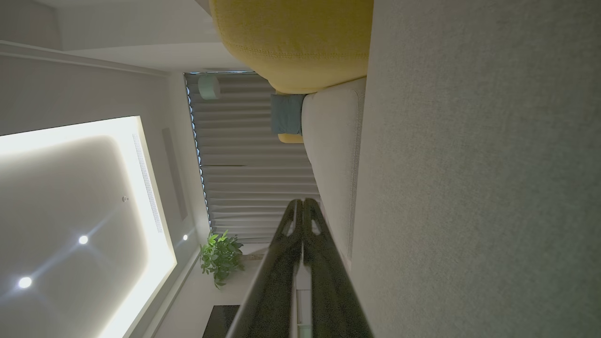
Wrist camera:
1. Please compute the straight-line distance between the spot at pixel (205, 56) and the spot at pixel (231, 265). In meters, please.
2.84 meters
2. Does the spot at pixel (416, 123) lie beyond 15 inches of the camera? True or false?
false
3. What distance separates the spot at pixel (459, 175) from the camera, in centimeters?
16 centimeters
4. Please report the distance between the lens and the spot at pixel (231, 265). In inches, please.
141 inches
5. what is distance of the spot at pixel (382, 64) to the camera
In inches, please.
11 inches
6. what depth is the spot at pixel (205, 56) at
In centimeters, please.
213 centimeters
